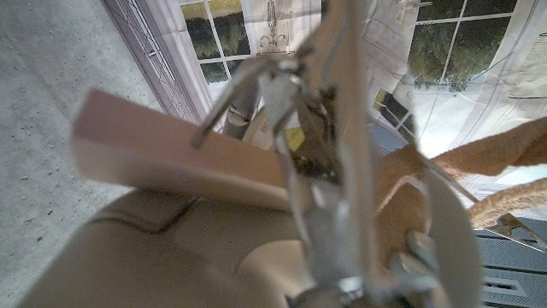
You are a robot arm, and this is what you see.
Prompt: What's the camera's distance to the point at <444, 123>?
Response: 462 millimeters

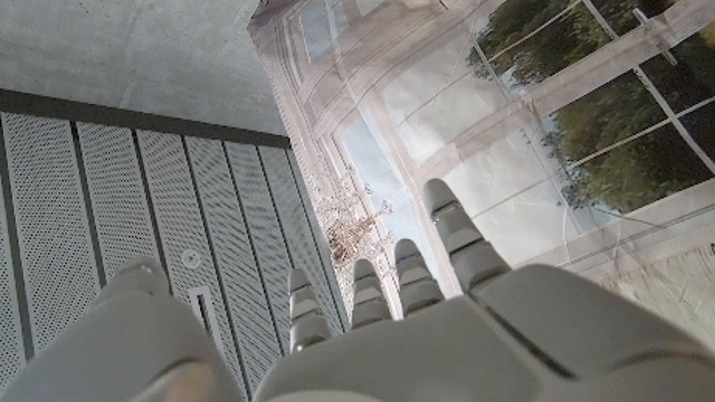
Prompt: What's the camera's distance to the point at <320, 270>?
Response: 1685 millimeters

